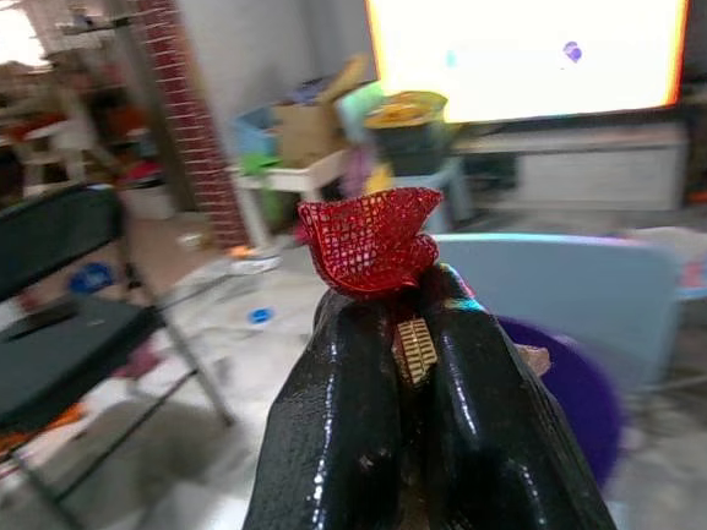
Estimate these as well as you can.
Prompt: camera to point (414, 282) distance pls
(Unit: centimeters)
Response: 7.5 cm.

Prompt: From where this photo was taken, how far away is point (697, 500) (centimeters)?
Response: 90.8 cm.

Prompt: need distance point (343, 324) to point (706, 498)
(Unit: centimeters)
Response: 113.9 cm.

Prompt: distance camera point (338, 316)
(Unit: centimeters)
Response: 7.2 cm.

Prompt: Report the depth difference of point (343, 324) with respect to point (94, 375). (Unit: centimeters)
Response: -98.1 cm.

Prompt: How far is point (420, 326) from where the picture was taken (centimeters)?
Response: 6.7 cm.

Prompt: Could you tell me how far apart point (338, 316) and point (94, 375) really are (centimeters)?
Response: 114.0 cm.

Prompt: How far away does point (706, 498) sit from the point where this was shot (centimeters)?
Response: 90.7 cm.

